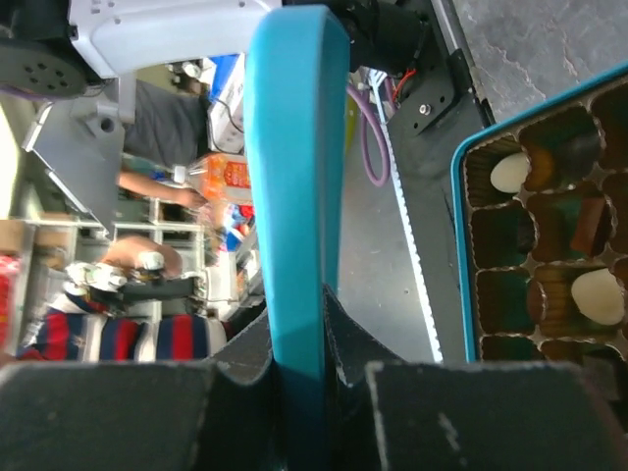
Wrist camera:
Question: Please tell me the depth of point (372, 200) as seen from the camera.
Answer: About 47.4 cm.

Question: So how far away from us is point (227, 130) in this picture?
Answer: About 80.3 cm.

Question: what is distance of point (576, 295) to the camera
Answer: About 23.0 cm.

